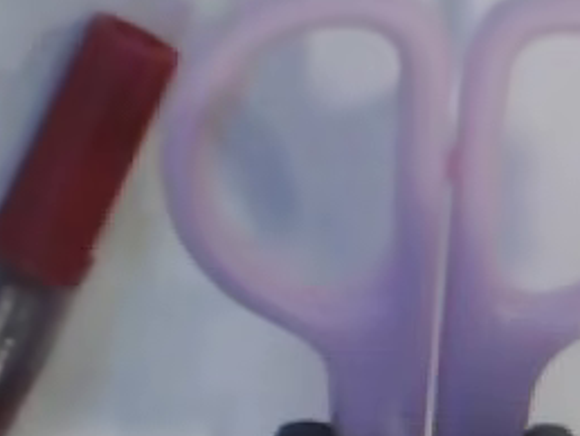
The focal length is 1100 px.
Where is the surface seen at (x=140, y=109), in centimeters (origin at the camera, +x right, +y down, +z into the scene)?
(-1.8, -1.3, 13.7)

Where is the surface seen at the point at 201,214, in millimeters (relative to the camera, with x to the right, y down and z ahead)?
(-12, 0, 150)

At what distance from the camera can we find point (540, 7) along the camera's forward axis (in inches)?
5.56

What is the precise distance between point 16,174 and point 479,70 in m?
0.06

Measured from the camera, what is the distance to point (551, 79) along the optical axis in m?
0.14

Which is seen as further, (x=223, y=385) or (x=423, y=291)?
(x=223, y=385)

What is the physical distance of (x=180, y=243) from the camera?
0.496ft

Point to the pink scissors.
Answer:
(446, 192)

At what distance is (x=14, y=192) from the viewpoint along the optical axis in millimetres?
138

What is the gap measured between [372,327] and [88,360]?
0.06 m

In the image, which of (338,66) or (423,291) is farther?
(338,66)

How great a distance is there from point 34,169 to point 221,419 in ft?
0.15

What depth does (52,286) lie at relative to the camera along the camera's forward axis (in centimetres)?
14.3

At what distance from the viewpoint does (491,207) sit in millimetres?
150

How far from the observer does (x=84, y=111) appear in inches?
5.29

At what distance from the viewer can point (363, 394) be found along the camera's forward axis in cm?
11.1
